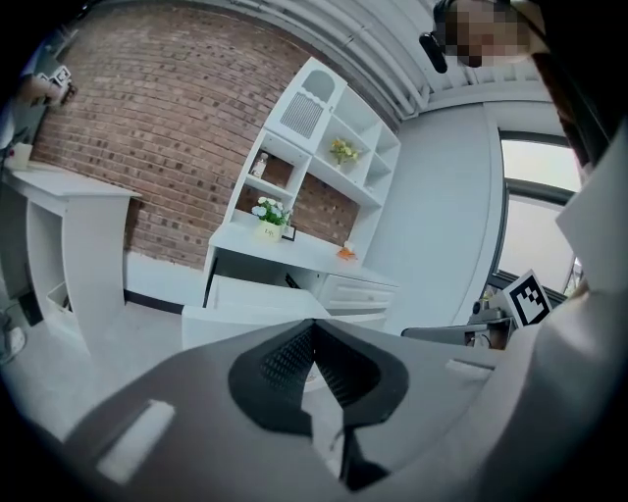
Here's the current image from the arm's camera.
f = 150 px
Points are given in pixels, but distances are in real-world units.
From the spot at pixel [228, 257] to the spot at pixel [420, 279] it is 136 cm.
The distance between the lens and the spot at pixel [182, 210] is 73 cm.
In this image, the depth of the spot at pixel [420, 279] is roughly 104 cm.
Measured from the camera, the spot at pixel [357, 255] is 120 cm away.
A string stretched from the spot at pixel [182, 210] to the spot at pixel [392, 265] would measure 168 cm.
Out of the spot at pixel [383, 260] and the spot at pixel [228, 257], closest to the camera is the spot at pixel [228, 257].
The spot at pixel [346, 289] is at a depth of 59 cm.
